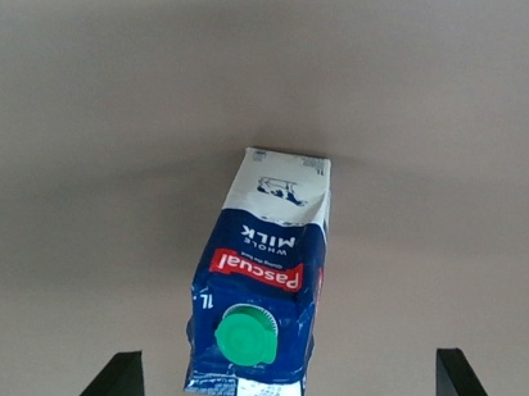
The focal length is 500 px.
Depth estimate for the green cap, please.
Roughly 26.5 centimeters.
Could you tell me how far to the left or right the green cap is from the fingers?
I'd say 2.9 centimeters left.
